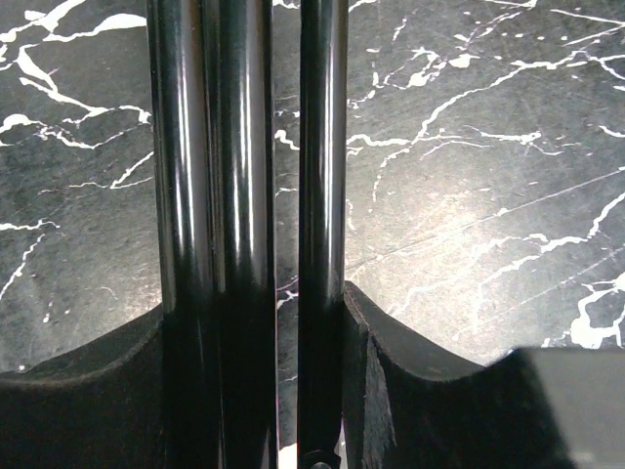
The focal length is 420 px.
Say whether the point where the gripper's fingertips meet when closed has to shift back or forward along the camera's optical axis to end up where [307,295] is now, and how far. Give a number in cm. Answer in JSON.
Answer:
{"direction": "back", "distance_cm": 3.2}

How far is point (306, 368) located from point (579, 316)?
0.141m

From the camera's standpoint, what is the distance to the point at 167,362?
9.5 cm

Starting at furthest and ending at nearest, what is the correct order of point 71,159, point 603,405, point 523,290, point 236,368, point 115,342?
1. point 523,290
2. point 71,159
3. point 236,368
4. point 115,342
5. point 603,405

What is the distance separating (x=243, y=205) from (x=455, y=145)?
4.70 inches

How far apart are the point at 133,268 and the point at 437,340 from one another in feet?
0.428

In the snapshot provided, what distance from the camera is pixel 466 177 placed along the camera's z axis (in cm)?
18.9

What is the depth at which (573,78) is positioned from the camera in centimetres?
19.9

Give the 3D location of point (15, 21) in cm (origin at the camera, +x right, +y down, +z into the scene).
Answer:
(-12.3, -8.8, 16.8)

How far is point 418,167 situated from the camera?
0.611 feet

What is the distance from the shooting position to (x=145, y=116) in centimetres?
17.3

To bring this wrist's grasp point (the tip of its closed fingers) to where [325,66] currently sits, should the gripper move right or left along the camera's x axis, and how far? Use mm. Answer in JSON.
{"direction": "right", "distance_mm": 19}

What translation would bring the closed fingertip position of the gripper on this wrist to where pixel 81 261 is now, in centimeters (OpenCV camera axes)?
(-7.8, -0.8, 1.7)

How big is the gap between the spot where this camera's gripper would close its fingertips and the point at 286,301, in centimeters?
2.9

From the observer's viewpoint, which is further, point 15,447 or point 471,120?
point 471,120

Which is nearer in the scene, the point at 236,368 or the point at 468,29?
the point at 236,368

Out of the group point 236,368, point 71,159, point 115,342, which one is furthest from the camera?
point 71,159

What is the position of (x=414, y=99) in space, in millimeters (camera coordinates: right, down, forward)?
(44, -59, 188)

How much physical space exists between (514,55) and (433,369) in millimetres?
177

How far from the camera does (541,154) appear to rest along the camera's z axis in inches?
7.65

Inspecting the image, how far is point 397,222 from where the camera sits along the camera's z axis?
0.184 meters

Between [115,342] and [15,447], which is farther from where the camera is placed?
[115,342]

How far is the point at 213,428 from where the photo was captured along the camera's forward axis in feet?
0.343

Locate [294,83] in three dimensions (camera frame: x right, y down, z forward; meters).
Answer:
(-0.008, -0.064, 0.181)

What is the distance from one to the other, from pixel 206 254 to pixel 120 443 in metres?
0.046

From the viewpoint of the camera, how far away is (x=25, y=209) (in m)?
0.164

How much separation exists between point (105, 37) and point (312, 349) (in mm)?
154
